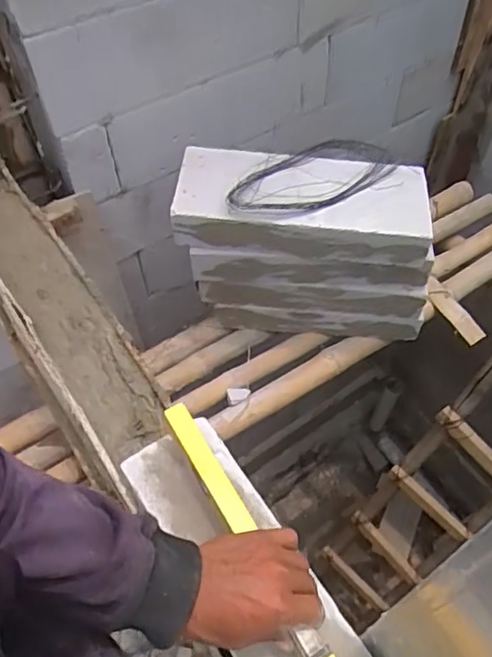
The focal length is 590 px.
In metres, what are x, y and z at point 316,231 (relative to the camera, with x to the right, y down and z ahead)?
(0.145, -0.198, 1.193)

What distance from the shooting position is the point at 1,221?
3.627 feet

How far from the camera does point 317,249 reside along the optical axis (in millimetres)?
1238

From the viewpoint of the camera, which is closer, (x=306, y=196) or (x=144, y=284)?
(x=306, y=196)

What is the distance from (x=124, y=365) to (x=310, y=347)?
0.711 m

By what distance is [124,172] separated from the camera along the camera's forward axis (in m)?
1.398

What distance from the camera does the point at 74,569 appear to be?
0.390m

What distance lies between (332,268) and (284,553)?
35.36 inches

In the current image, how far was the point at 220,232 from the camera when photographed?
124.2 cm

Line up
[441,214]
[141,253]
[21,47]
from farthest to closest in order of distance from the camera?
[441,214]
[141,253]
[21,47]

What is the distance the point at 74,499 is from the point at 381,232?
0.928 m

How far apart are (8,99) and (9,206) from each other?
27.7cm

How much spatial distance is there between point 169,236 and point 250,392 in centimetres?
45.6

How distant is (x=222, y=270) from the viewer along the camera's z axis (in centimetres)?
132.6

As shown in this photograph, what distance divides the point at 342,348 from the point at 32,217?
796 millimetres

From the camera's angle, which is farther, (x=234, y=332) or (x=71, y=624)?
(x=234, y=332)

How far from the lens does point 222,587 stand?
17.19 inches

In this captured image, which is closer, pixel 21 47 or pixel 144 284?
pixel 21 47

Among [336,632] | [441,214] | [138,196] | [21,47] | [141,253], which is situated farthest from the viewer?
[441,214]

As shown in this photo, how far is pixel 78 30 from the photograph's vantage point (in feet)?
3.886

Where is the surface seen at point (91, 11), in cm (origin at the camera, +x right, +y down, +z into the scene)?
(-29.0, -60.1, 114.8)

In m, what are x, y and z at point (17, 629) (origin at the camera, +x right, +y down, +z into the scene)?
(-0.168, 0.223, 0.447)

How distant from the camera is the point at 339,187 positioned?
122.1 centimetres
